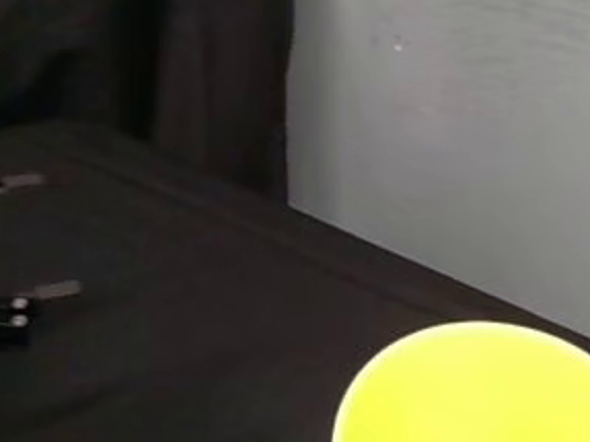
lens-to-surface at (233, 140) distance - 942 mm
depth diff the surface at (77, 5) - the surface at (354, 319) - 286 mm
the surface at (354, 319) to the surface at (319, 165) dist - 546 mm
